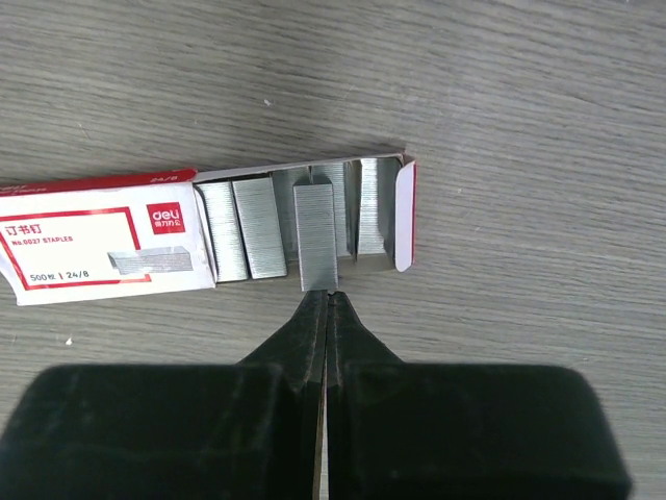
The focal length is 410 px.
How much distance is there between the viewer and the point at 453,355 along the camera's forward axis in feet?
0.585

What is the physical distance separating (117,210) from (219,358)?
0.076 meters

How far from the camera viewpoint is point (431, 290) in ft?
0.525

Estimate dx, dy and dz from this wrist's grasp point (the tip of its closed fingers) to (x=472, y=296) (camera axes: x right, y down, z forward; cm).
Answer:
(5.8, 0.1, 1.4)

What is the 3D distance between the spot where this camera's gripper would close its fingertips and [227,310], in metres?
0.040

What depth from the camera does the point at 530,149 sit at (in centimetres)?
13.5

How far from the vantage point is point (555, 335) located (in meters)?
0.177

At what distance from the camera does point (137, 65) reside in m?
0.115

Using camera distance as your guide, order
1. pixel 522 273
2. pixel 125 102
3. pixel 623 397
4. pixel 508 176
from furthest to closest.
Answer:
pixel 623 397, pixel 522 273, pixel 508 176, pixel 125 102

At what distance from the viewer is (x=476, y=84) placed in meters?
0.124

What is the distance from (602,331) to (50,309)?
0.744ft

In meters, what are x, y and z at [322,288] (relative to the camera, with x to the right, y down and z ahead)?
(-0.004, 0.013, 0.142)

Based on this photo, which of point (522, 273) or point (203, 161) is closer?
point (203, 161)

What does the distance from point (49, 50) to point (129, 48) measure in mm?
22

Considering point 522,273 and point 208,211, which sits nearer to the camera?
point 208,211

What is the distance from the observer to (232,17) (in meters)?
0.111

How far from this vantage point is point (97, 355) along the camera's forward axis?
16.4 centimetres

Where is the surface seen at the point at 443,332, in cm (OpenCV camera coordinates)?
(4.6, 3.5, 17.1)

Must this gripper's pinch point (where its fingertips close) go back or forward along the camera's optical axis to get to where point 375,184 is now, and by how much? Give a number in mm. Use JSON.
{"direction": "back", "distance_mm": 19}

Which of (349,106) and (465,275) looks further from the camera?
(465,275)

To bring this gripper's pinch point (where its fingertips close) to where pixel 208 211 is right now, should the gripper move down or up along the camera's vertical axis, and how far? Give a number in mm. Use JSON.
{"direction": "up", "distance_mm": 30}

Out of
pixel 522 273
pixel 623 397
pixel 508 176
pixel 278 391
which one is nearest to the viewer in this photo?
pixel 278 391

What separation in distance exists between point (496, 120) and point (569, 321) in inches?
3.84

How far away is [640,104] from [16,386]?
0.845ft

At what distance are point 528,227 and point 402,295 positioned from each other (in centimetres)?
5.3

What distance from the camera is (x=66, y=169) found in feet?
0.417

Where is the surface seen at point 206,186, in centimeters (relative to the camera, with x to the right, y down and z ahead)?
(-3.9, -1.9, 12.4)
